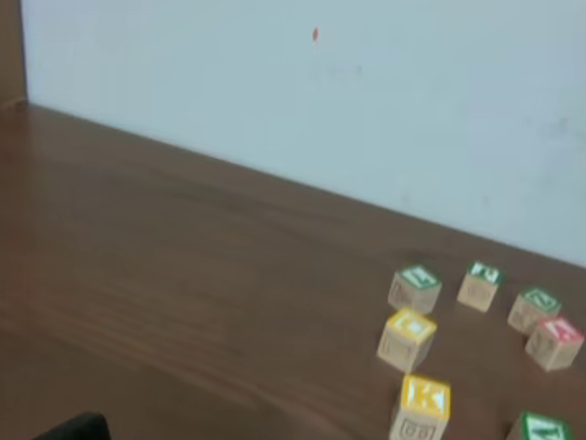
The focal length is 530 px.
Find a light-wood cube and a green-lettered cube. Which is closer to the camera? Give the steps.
Light-wood cube: pixel (421, 409), depth: about 31.6 cm
Green-lettered cube: pixel (537, 305), depth: about 45.5 cm
Depths: 31.6 < 45.5
Answer: light-wood cube
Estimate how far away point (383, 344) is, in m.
0.388
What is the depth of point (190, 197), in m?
0.547
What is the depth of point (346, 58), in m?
0.572
